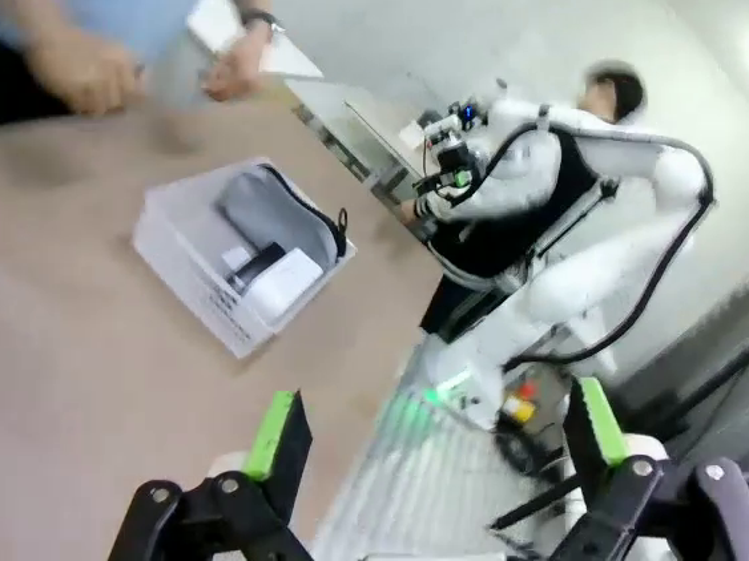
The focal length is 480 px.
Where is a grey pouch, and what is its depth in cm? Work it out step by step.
Location: (265, 209)
Endpoints: (227, 187), (343, 256)
Span in the image = sqrt((343 - 227)^2 + (256 - 187)^2) = 135 px
Physical span: about 20.0 cm
Depth = focal length * physical span / span in the image = 480 * 20.0 / 135 = 71.1 cm
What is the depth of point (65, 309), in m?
0.393
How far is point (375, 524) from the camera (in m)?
0.627
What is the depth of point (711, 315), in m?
3.184
